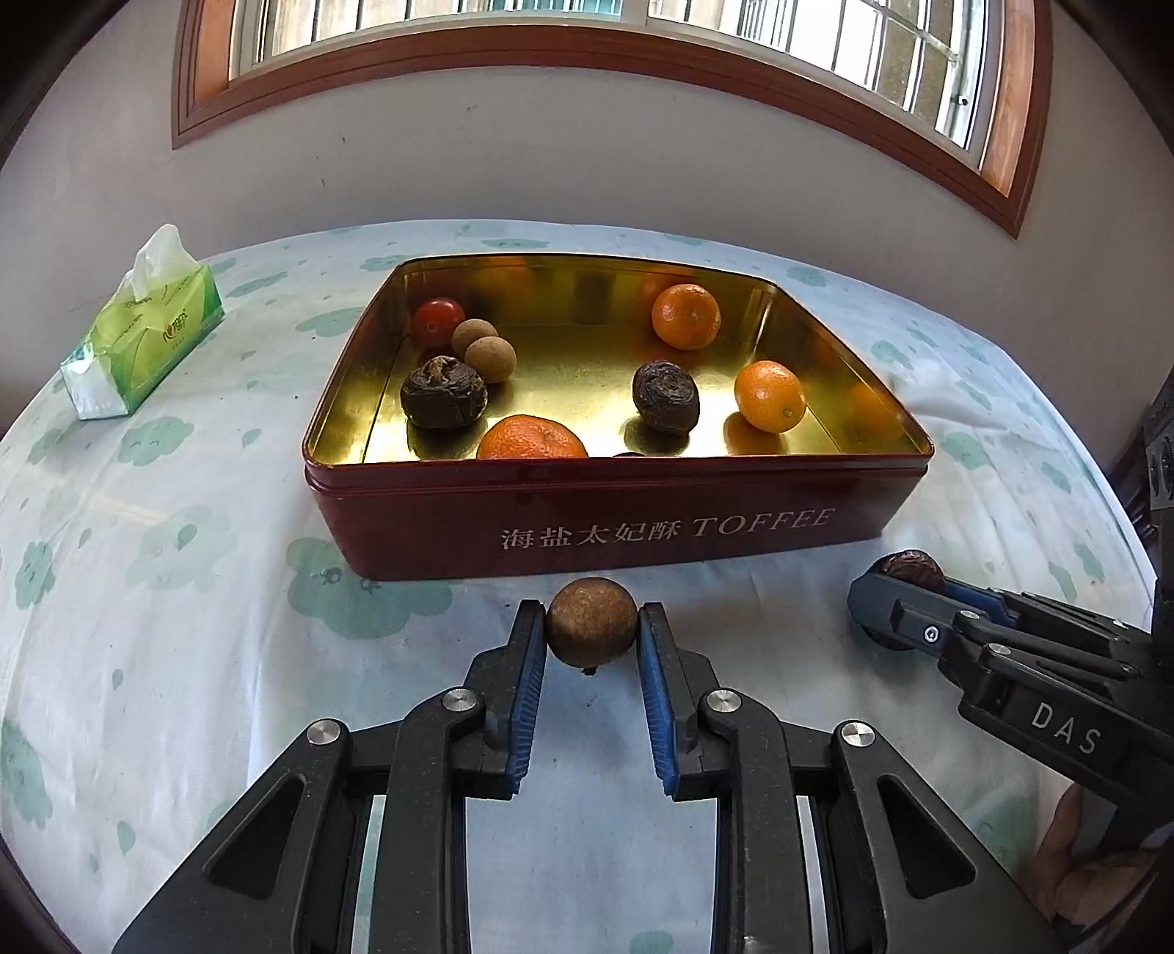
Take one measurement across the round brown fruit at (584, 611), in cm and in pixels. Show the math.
Real size ≈ 2.3 cm
Edge pixels: (568, 584), (613, 658)
Apparent size = √((613 - 568)² + (658 - 584)²) = 87 px
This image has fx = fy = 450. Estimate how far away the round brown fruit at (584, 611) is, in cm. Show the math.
Distance from the camera = focal length × real size / apparent size = 450 × 2.3 / 87 = 11.9 cm
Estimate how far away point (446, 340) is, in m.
0.23
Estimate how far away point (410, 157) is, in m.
0.46
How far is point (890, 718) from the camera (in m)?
0.12
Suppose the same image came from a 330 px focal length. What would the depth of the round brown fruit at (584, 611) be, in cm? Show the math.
Distance from the camera = focal length × real size / apparent size = 330 × 2.3 / 87 = 8.7 cm
